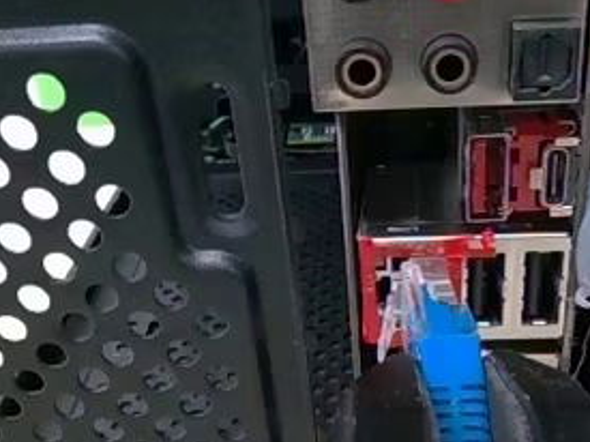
Input: Camera distance of point (x=76, y=204)?
Output: 12.3 cm.
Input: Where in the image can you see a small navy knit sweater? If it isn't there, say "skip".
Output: skip
Input: What's the camera depth reading for point (x=400, y=9)?
Output: 10.9 cm.
